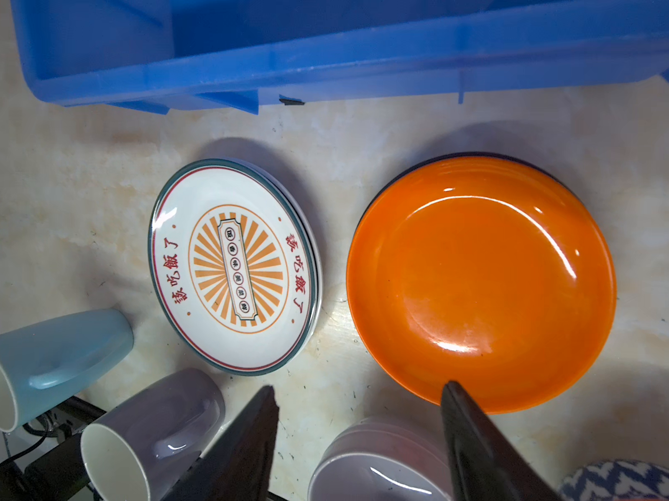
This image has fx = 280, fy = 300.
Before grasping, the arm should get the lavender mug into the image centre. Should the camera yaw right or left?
Left.
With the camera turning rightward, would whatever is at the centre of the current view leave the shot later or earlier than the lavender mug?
Later.
